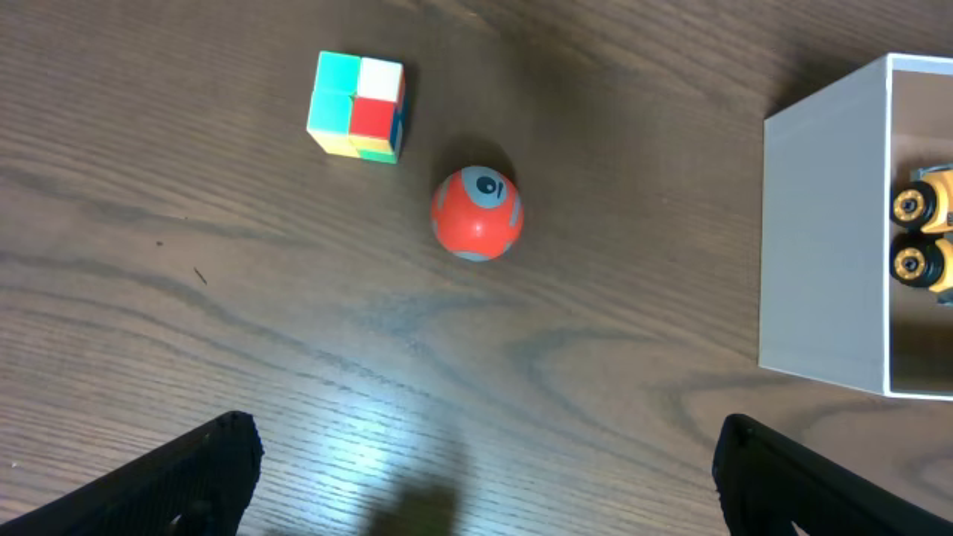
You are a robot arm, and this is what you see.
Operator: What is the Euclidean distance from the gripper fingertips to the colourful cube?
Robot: 10 inches
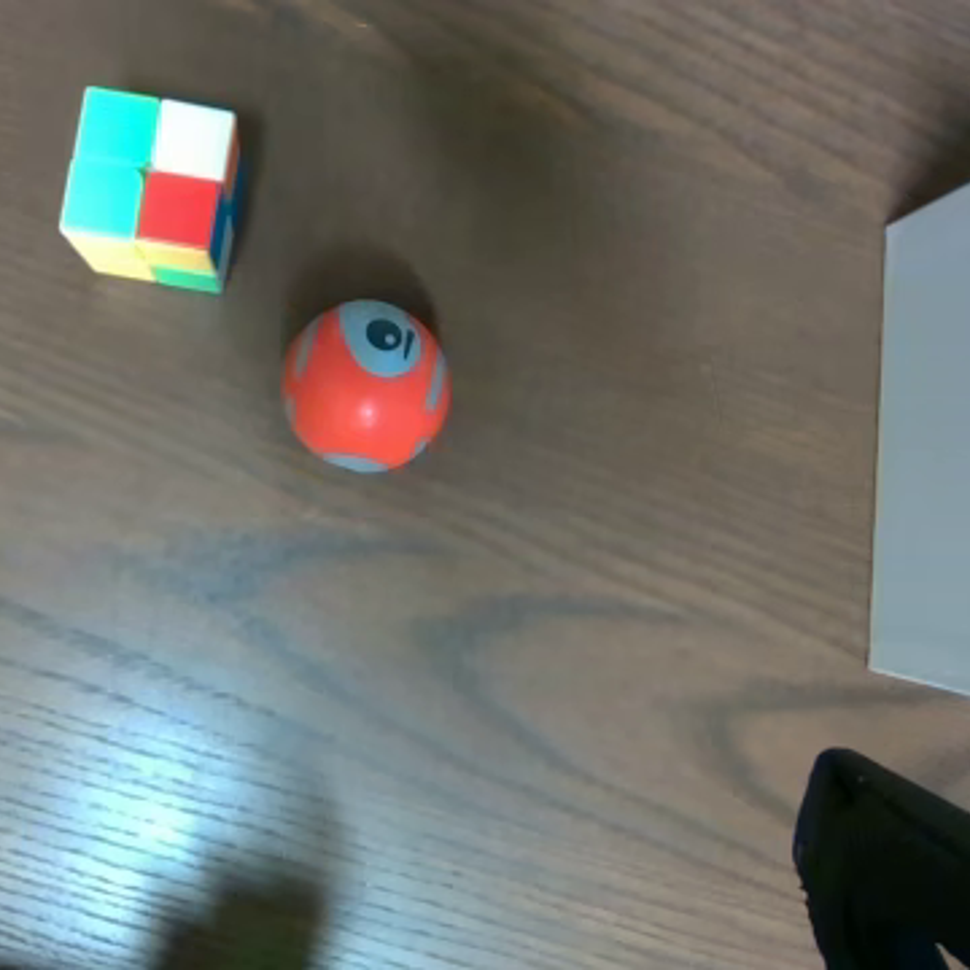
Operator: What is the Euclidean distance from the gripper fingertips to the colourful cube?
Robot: 10 inches
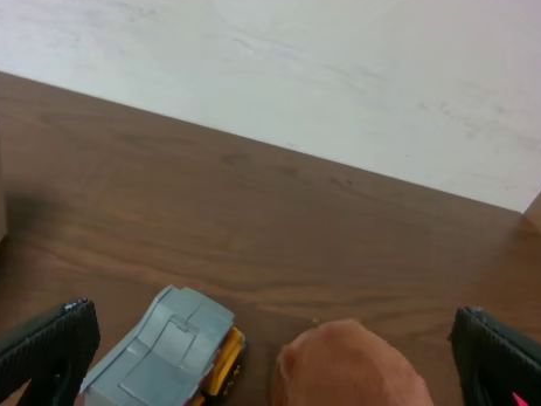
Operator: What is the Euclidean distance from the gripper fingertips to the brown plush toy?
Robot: 5 inches
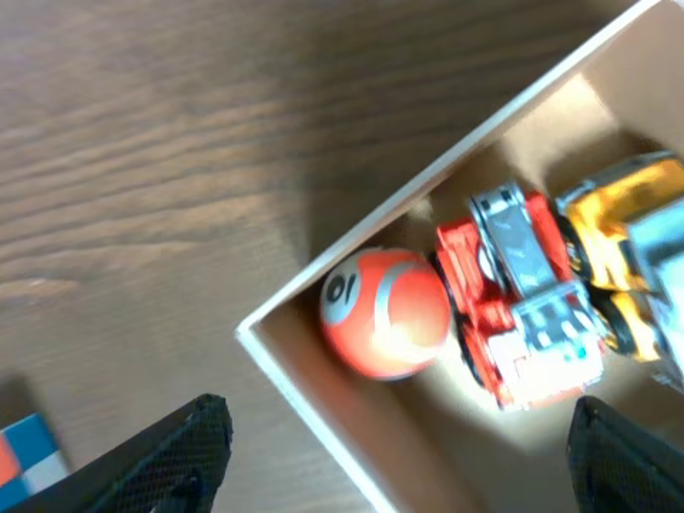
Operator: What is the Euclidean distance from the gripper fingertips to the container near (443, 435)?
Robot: 7 inches
